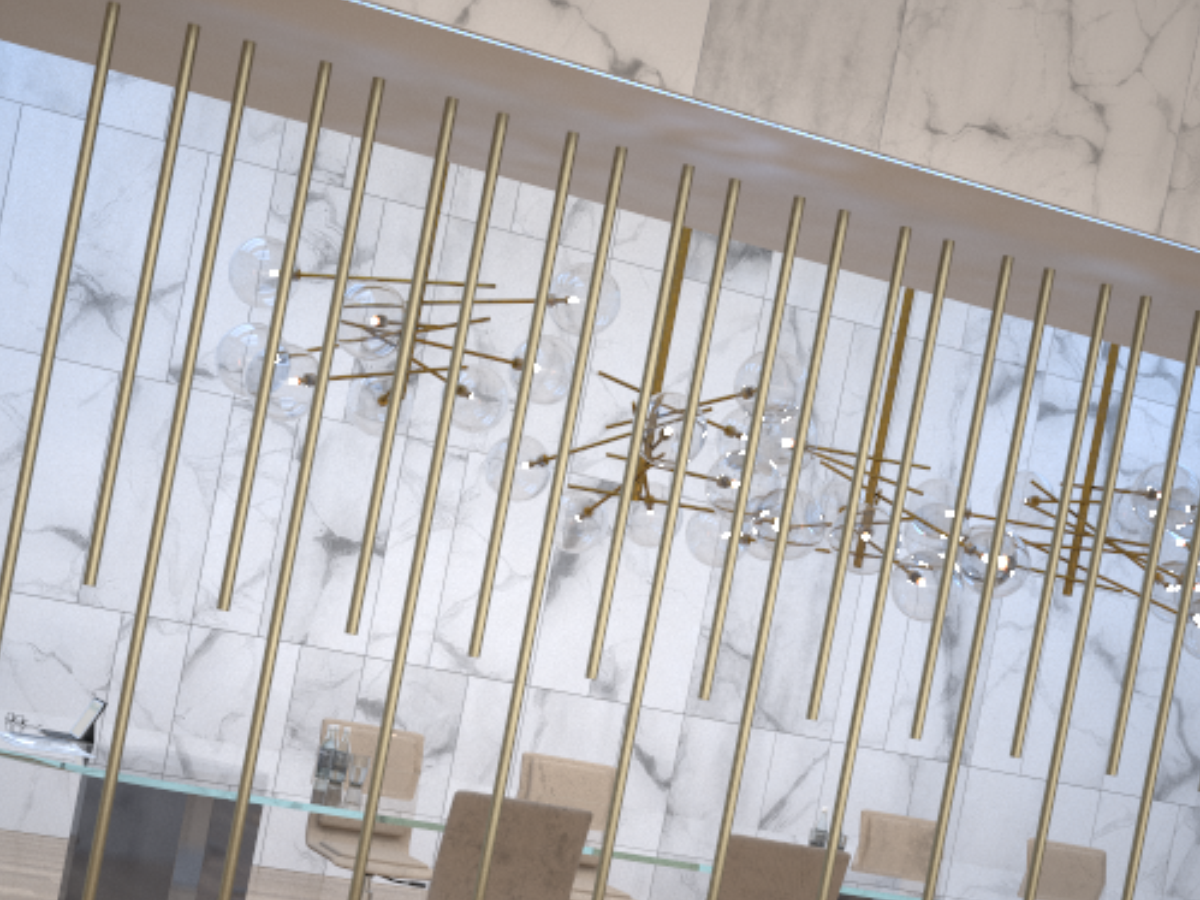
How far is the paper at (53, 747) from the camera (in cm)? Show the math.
Endpoints: (4, 741), (92, 752)
Actual span ≈ 30.7 cm
Apparent span = √((92 − 4)² + (752 − 741)²) = 89 px
Focal length ≈ 2130 px
Distance = focal length × actual span / apparent span = 2130 × 30.7 / 89 = 734.7 cm
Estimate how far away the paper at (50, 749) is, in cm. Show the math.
Endpoints: (1, 741), (88, 753)
Actual span ≈ 30.6 cm
Apparent span = √((88 − 1)² + (753 − 741)²) = 88 px
Distance = focal length × actual span / apparent span = 2130 × 30.6 / 88 = 740.7 cm
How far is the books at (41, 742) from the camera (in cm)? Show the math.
Endpoints: (2, 739), (79, 744)
Actual span ≈ 27.2 cm
Apparent span = √((79 − 2)² + (744 − 739)²) = 77 px
Distance = focal length × actual span / apparent span = 2130 × 27.2 / 77 = 752.4 cm
